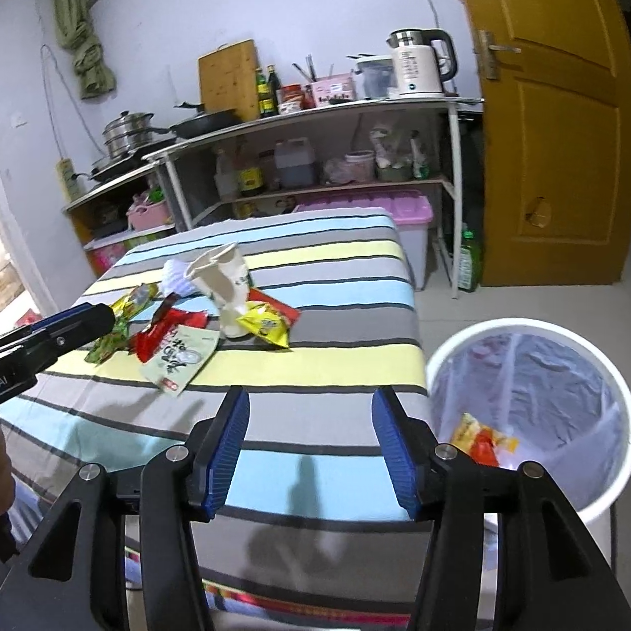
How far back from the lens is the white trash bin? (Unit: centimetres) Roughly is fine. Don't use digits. thirty-one centimetres
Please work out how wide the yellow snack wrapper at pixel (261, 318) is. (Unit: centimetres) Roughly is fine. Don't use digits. three centimetres
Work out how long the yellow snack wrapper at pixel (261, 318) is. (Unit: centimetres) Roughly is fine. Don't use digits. four centimetres
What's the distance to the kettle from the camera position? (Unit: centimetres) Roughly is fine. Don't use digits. sixty-one centimetres
